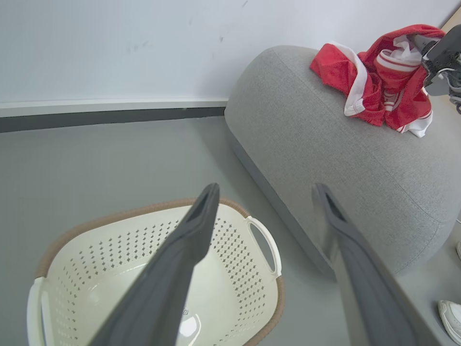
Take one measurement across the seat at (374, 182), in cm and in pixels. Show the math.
Real span ≈ 52.7 cm
Opposite edges: (226, 122), (457, 216)
Span in pixels = √((457 - 226)² + (216 - 122)²) = 249 px
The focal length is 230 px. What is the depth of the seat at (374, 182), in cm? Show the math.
Depth = focal length × real span / span in pixels = 230 × 52.7 / 249 = 48.7 cm
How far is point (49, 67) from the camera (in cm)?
40.3
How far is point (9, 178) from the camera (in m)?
0.396
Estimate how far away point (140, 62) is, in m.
0.495
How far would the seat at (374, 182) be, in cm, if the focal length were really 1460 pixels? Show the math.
Depth = focal length × real span / span in pixels = 1460 × 52.7 / 249 = 309.0 cm
